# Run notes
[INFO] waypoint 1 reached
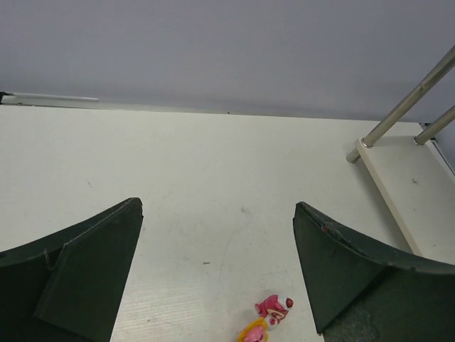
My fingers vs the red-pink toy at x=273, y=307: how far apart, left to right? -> Compared with the fingertips, the red-pink toy at x=273, y=307 sits off to the side by 7.7 cm right.
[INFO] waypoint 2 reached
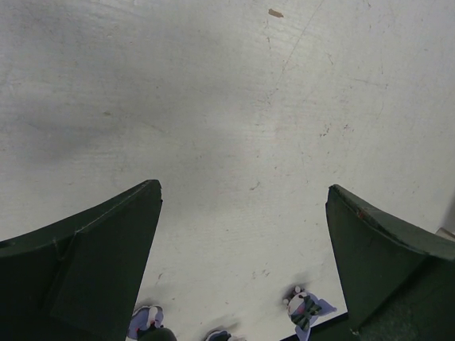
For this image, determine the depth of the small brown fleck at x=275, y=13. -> The small brown fleck at x=275, y=13 appears at a camera distance of 20.7 cm.
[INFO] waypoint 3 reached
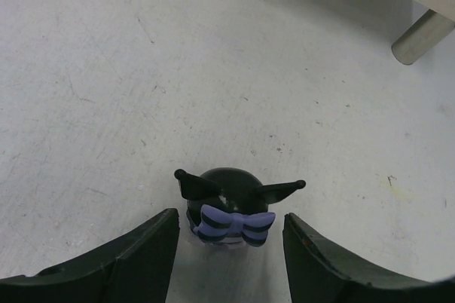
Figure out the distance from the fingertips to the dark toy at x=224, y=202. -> From the end effector fingertips to the dark toy at x=224, y=202 it is 3.1 cm.
